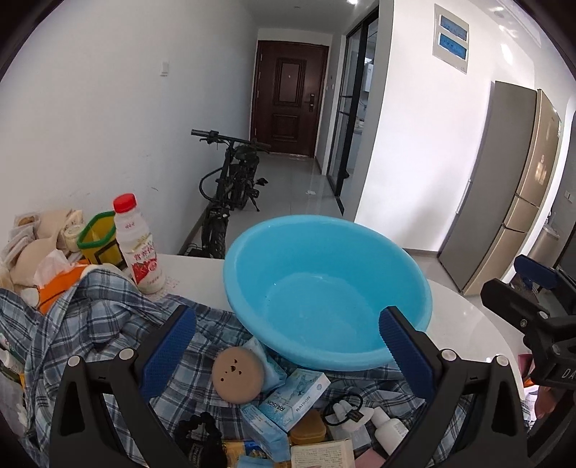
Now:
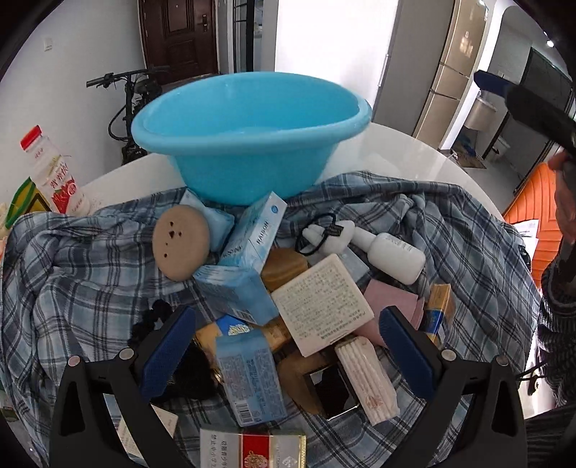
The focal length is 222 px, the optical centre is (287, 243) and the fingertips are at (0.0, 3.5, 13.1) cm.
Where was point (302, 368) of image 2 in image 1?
out of view
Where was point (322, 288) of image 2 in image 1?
[325, 458]
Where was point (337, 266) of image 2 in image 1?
[341, 449]
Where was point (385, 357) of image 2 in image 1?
out of view
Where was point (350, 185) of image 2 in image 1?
[388, 371]
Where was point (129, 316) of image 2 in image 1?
[177, 407]
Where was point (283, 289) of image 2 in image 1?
[300, 448]
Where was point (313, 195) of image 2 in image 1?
[355, 374]
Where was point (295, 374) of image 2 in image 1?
out of view
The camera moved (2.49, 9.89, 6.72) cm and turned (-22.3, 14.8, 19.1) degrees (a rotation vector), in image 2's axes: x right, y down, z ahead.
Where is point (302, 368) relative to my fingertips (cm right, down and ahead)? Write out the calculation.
Match in image 1: out of view, so can't triangulate
Estimated depth ≈ 16.8 cm
Right of the camera ≈ 1.2 cm
Down from the camera ≈ 10.7 cm
From the fingertips = (right, down, depth) - fingertips = (1.2, 10.7, 16.8) - (0.0, 3.5, 13.1) = (1.2, 7.2, 3.7) cm
Is that point where the fingertips would close? no
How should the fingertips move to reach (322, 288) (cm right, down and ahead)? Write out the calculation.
Match in image 1: (325, 458)
Lens distortion: too large to triangulate
Estimated depth ≈ 15.6 cm
Right of the camera = (x - centre x) * depth / focal length = (322 - 287) * 15.6 / 222 = 2.5 cm
Down from the camera = (y - centre y) * depth / focal length = (288 - 243) * 15.6 / 222 = 3.2 cm
From the fingertips = (right, down, depth) - fingertips = (2.5, 3.2, 15.6) - (0.0, 3.5, 13.1) = (2.5, -0.3, 2.5) cm
Is that point where the fingertips would close? no
